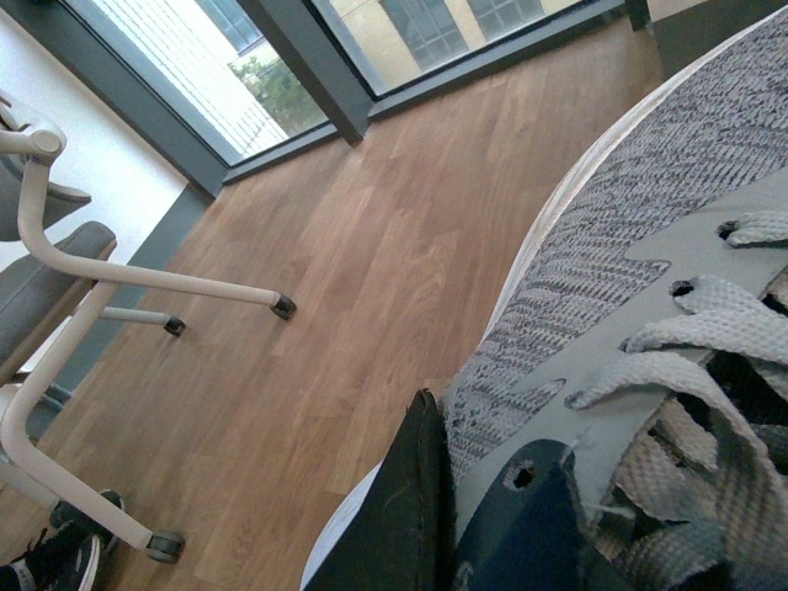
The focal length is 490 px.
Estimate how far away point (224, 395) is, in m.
1.075
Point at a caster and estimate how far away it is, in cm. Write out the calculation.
Position in the image: (165, 547)
Endpoints: (150, 541), (181, 552)
Apparent size = √((181 - 150)² + (552 - 541)²) = 33 px
Physical size ≈ 5.7 cm
Depth = focal length × physical size / apparent size = 490 × 5.7 / 33 = 84.6 cm
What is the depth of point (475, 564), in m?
0.063
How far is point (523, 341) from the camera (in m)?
0.090
